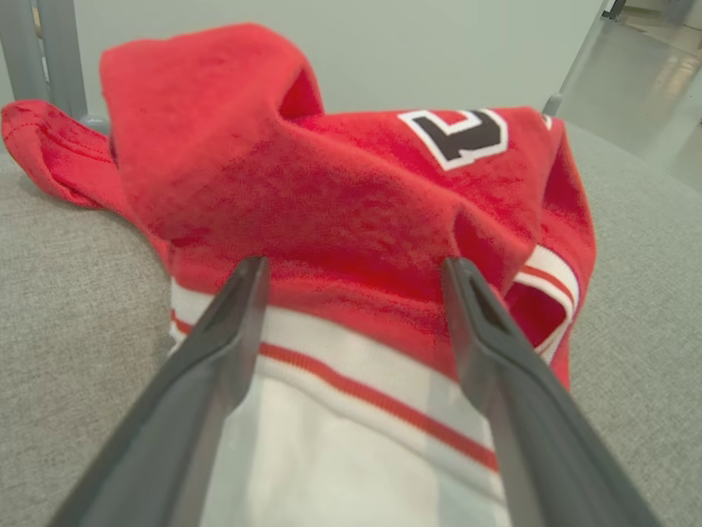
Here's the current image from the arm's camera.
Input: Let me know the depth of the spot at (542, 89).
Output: Somewhere near 103.3 centimeters.
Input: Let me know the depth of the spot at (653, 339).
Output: Somewhere near 26.4 centimeters.
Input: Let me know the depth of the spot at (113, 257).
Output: Somewhere near 21.1 centimeters.
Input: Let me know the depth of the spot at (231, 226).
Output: Somewhere near 9.9 centimeters.
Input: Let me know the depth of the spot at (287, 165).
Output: Somewhere near 9.0 centimeters.
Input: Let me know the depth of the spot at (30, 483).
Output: Somewhere near 13.5 centimeters.
